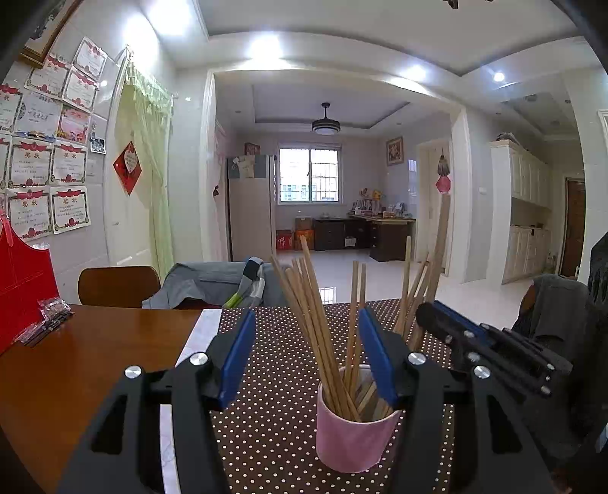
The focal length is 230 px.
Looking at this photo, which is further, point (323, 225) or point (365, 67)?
point (323, 225)

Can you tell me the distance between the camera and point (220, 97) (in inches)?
88.28

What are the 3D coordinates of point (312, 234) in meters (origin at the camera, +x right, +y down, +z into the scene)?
(0.118, -0.396, 4.524)

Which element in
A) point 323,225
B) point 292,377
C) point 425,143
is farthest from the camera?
point 323,225

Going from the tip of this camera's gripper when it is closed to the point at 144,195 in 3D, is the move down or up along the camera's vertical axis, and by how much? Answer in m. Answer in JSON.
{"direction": "up", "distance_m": 0.527}

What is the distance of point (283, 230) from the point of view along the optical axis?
4526 mm

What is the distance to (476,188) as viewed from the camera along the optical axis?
7.494ft

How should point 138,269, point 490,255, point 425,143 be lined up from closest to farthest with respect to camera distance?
point 138,269, point 490,255, point 425,143

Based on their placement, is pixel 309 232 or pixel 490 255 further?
pixel 309 232

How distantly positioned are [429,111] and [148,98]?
3.462 m

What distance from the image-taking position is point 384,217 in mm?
3725

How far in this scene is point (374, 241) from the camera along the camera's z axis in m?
3.817

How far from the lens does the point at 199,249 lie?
202.3cm

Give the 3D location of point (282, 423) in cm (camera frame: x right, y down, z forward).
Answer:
(-3.1, 21.8, 24.6)

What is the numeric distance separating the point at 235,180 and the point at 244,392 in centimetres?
334.9

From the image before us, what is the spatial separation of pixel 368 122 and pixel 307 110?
3.854 feet

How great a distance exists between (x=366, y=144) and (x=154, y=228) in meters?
4.157

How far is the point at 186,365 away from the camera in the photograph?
0.224 feet

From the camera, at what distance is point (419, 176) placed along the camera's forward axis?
3193 millimetres

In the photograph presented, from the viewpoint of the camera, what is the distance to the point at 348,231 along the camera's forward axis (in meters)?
4.484

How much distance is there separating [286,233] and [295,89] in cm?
265.1

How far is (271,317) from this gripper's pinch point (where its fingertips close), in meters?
0.431

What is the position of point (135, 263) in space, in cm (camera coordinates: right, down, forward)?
(-129.6, 6.4, 143.0)

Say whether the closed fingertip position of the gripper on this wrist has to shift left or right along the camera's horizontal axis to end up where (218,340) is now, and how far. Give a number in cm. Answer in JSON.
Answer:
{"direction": "left", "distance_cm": 3.6}

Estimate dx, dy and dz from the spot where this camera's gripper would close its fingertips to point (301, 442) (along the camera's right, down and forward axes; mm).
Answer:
(-6, 191, 84)

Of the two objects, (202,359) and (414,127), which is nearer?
(202,359)

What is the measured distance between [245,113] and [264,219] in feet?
5.498
